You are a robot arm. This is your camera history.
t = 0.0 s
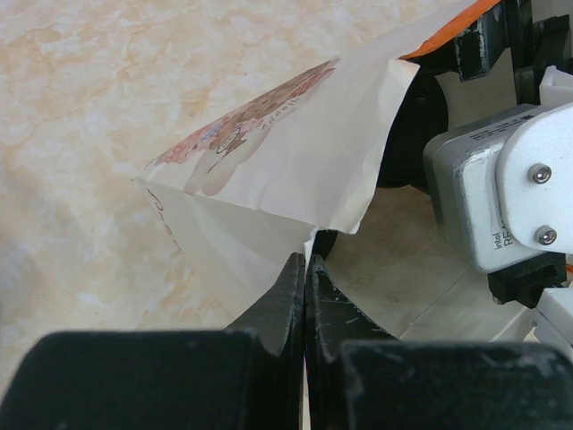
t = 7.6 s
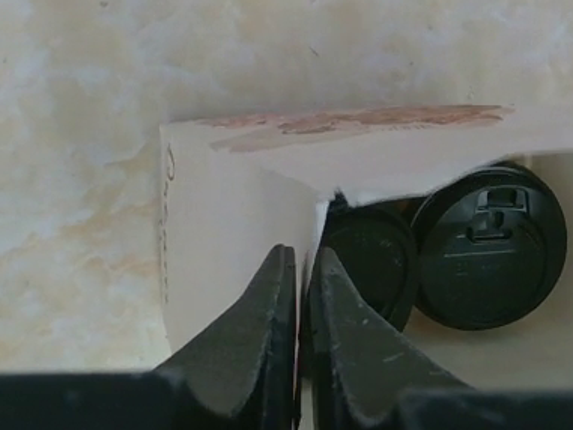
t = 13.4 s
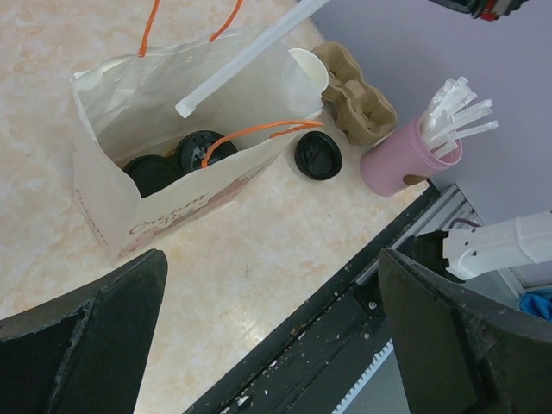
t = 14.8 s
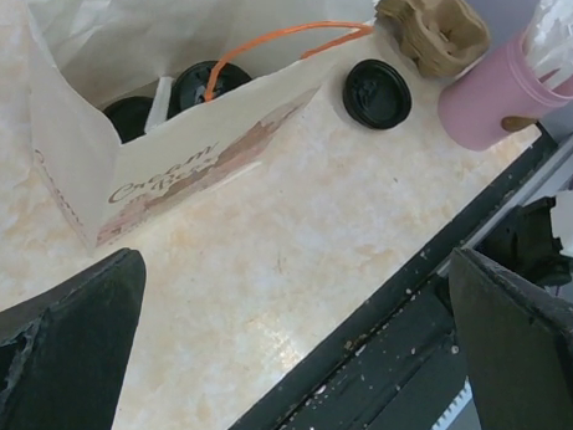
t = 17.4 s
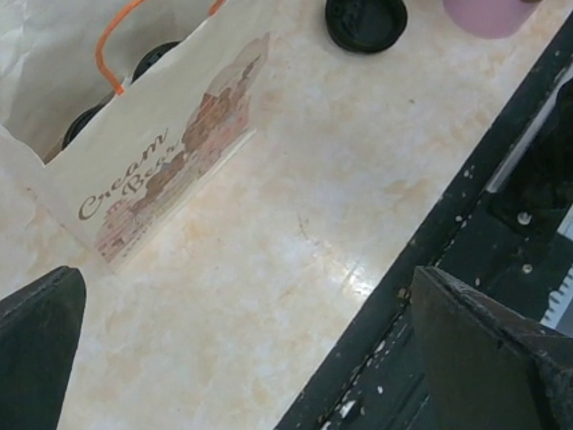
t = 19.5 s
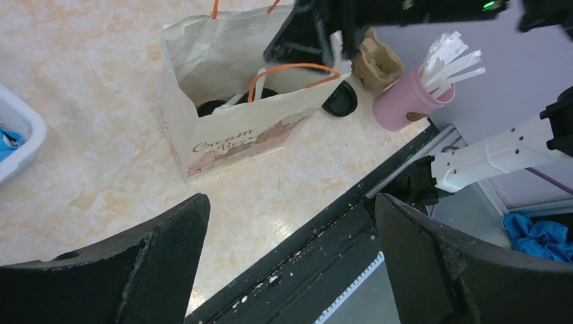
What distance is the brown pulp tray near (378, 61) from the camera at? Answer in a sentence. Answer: The camera sees the brown pulp tray near (378, 61) at a depth of 74.7 cm.
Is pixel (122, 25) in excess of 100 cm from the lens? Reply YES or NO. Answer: NO
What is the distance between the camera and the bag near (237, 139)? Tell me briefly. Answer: The bag near (237, 139) sits 40.1 cm from the camera.
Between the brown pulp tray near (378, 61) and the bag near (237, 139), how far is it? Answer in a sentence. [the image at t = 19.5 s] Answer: Between the bag near (237, 139) and the brown pulp tray near (378, 61), the distance is 51.1 cm.
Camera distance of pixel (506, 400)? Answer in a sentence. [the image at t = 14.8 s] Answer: Relative to the camera, pixel (506, 400) sits at a depth of 10.9 cm.
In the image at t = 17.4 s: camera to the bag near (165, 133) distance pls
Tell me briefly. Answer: The depth of the bag near (165, 133) is 39.3 cm.
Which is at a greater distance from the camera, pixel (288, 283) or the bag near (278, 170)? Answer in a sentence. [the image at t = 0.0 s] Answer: Between pixel (288, 283) and the bag near (278, 170), the object deeper in the scene is the bag near (278, 170).
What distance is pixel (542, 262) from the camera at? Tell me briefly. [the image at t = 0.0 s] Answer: Looking through the camera, pixel (542, 262) is about 11.5 cm away.
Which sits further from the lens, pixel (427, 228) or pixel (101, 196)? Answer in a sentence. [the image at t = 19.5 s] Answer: Between pixel (101, 196) and pixel (427, 228), the one lying at greater depth is pixel (101, 196).
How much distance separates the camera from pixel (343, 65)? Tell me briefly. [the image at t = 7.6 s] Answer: Pixel (343, 65) is at a depth of 41.1 cm.
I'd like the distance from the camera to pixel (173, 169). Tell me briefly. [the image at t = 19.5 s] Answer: Looking through the camera, pixel (173, 169) is about 52.4 cm away.
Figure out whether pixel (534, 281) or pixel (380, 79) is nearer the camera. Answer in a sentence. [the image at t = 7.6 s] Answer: Comparing pixel (380, 79) and pixel (534, 281), the smaller distance from the camera belongs to pixel (534, 281).
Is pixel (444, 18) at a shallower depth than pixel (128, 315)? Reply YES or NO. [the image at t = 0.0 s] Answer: YES
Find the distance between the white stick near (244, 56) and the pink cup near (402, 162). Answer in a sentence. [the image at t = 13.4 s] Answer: Between the white stick near (244, 56) and the pink cup near (402, 162), the distance is 44.8 cm.
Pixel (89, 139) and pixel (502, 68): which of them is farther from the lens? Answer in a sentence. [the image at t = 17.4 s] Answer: Of pixel (89, 139) and pixel (502, 68), the one with the larger depth is pixel (502, 68).
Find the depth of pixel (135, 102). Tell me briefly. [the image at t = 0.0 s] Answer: Pixel (135, 102) lies at roughly 44.4 cm from the camera.
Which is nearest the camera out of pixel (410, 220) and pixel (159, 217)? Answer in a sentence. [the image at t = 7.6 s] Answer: The nearer to the camera, of pixel (410, 220) and pixel (159, 217), is pixel (410, 220).
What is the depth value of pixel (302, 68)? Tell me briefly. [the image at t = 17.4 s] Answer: The camera is separated from pixel (302, 68) by 64.9 cm.
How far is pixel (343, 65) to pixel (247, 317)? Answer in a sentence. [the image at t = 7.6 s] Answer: A string stretched from pixel (343, 65) to pixel (247, 317) would measure 33.1 cm.
